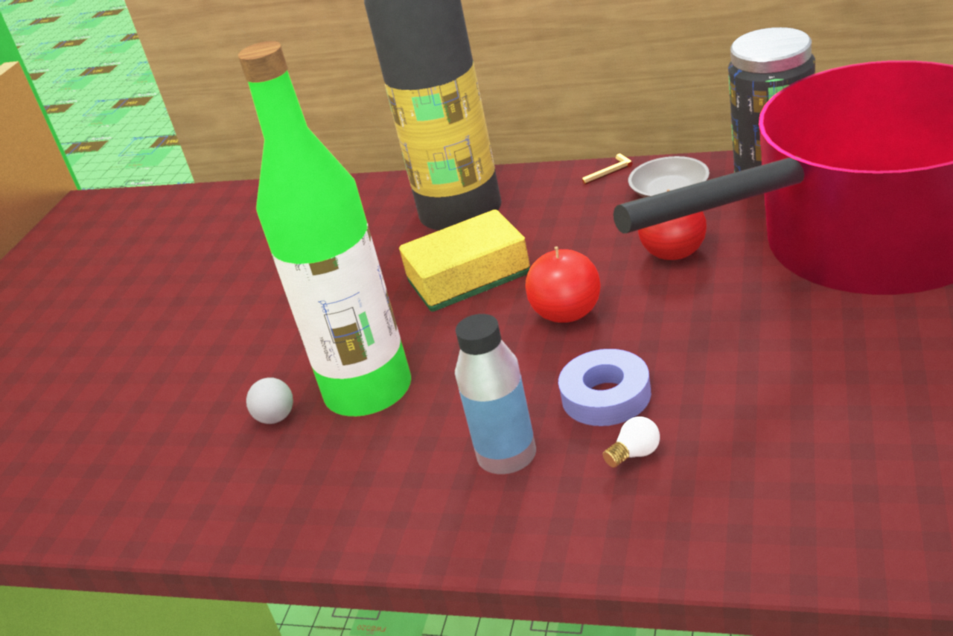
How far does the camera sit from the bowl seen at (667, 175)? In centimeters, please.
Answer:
Roughly 109.6 centimeters.
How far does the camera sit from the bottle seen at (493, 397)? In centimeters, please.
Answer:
Roughly 75.4 centimeters.
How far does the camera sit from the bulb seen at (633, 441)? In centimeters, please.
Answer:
Roughly 76.7 centimeters.
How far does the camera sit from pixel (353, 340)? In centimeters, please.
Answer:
Roughly 84.1 centimeters.
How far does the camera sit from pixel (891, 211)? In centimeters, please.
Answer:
Roughly 83.3 centimeters.
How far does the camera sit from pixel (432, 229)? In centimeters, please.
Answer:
Roughly 110.7 centimeters.
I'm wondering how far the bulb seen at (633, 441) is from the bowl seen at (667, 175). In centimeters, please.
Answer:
Roughly 41.1 centimeters.
